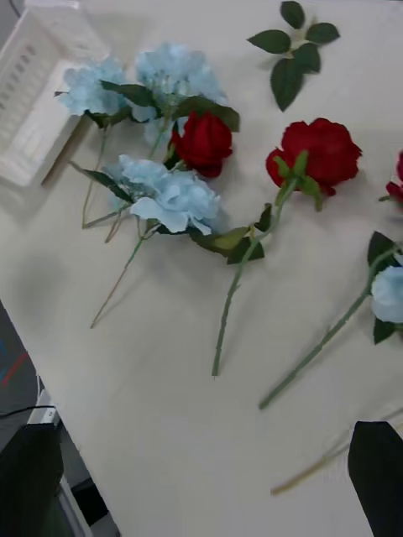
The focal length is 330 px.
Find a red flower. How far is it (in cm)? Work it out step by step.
Position in the image: (205, 144)
Edges: (186, 163), (224, 123)
Size in pixels = √((224 − 186)² + (163 − 123)²) = 55 px
True size ≈ 7.0 cm
Distance = focal length × true size ÷ size in pixels = 330 × 7.0 ÷ 55 = 42.0 cm
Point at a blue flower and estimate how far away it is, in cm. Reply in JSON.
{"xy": [386, 289], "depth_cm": 27.7}
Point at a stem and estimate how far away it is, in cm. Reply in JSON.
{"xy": [216, 367], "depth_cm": 39.1}
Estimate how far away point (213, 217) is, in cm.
40.9
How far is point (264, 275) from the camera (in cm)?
39.2
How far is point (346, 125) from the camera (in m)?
0.387
